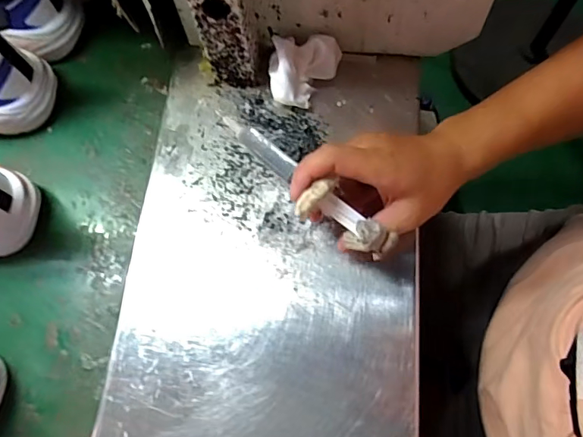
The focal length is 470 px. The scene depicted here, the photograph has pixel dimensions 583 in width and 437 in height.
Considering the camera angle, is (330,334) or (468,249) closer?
(330,334)

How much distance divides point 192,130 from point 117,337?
189 mm

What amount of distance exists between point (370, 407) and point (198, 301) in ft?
0.509

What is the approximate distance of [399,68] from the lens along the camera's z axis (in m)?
0.432

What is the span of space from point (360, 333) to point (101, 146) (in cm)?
30.3

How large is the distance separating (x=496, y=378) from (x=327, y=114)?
29.0 cm

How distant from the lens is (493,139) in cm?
34.6

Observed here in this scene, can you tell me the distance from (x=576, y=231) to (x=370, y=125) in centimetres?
25.3

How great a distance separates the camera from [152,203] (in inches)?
15.92

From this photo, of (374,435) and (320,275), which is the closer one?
(374,435)

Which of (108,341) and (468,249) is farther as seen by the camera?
(468,249)

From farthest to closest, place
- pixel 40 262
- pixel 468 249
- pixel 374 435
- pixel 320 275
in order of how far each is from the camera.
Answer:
pixel 468 249 > pixel 40 262 > pixel 320 275 > pixel 374 435

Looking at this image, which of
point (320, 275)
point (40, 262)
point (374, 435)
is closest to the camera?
point (374, 435)

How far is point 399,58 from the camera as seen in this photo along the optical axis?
0.434 m

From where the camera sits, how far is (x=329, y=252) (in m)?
0.380

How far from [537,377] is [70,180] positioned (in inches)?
17.89

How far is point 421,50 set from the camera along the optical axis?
423mm

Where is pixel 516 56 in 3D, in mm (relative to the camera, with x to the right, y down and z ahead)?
(540, -389, 1111)

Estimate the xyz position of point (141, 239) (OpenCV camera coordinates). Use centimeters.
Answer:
(-12.8, 1.8, 39.8)

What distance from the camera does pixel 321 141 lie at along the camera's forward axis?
0.414 meters

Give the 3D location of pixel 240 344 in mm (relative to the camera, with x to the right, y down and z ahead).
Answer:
(-39, 98, 361)

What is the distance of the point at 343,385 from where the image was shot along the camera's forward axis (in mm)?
347

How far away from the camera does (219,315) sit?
0.371 m
